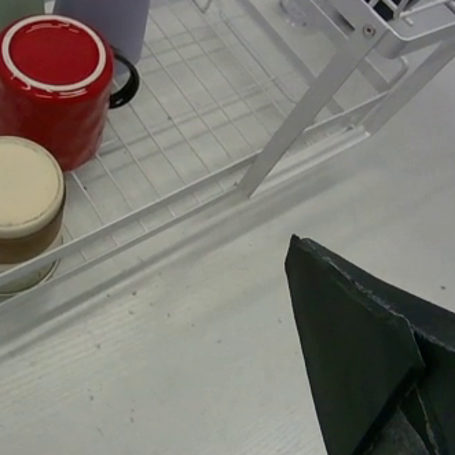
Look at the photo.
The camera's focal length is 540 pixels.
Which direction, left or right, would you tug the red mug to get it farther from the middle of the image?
left

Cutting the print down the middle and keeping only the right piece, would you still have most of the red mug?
no

